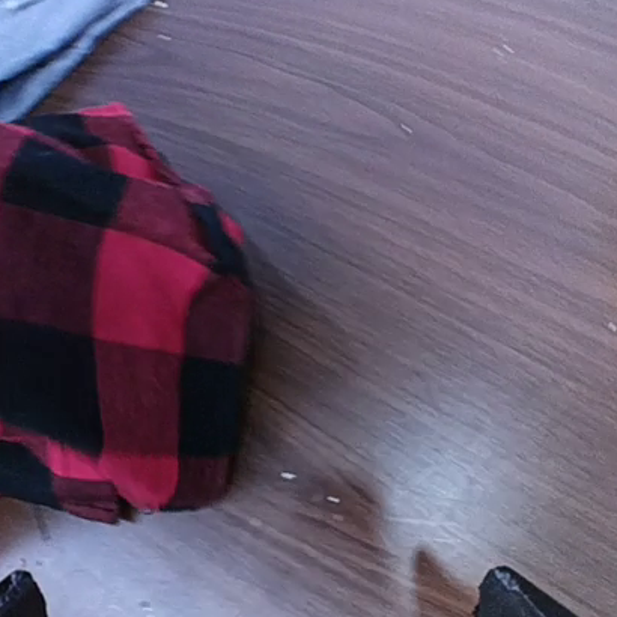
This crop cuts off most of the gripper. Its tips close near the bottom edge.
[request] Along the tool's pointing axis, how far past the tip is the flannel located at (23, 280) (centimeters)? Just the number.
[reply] 7.5
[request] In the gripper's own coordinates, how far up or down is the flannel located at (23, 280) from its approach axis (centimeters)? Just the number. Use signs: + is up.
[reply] 4.5
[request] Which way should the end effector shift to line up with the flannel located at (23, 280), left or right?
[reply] left
